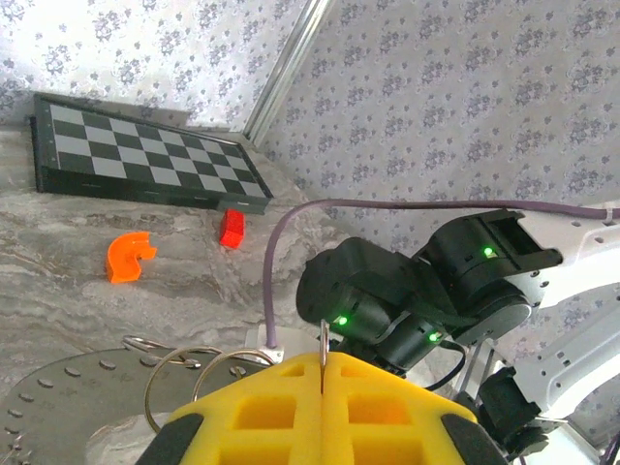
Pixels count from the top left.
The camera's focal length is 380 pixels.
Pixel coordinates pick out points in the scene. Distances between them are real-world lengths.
Please estimate how far point (546, 413) lies from point (551, 297).
9.6 inches.
Which sits in front relative to the camera, point (551, 297) or point (255, 261)?
Point (551, 297).
Please tell me the depth of point (530, 64) as seen from the camera.
26.8 inches.
Length of the straight line joining point (255, 261) and point (452, 383)?
15.5 inches.
Please tell me the depth of point (546, 413) as seen from the camera.
17.3 inches.
Depth-wise, which is further back, point (452, 383) or point (511, 424)?
Point (452, 383).
How far is point (299, 276) from me, looking through this camera?
25.1 inches.
